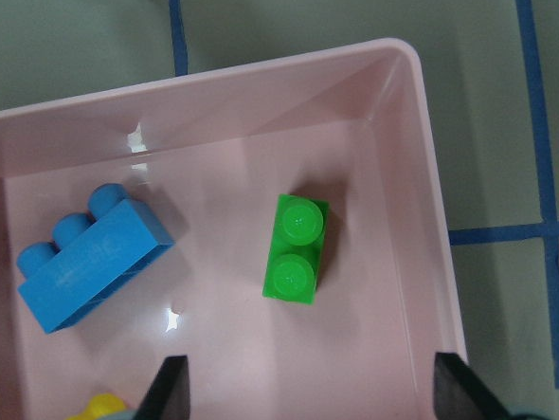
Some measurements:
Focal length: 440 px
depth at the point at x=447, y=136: 0.299 m
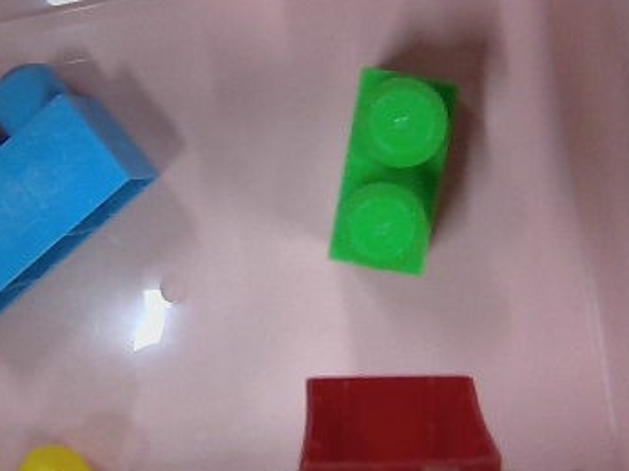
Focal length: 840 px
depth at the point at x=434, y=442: 0.157 m
